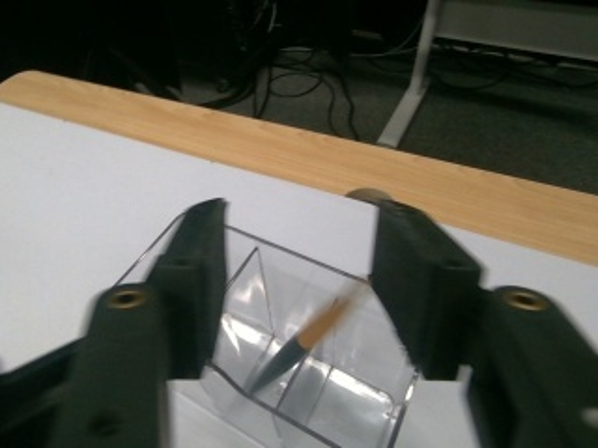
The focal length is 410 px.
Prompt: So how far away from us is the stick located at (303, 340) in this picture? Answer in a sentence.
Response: The scene depth at the stick located at (303, 340) is 16.9 cm.

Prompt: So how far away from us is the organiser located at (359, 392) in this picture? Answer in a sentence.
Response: The scene depth at the organiser located at (359, 392) is 23.8 cm.

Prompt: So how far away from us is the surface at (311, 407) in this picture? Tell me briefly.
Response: The scene depth at the surface at (311, 407) is 23.2 cm.

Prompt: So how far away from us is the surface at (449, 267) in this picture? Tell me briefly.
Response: The scene depth at the surface at (449, 267) is 7.8 cm.

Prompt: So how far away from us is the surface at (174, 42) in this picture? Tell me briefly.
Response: The scene depth at the surface at (174, 42) is 142.7 cm.

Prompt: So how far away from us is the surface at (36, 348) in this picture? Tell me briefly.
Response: The scene depth at the surface at (36, 348) is 26.2 cm.

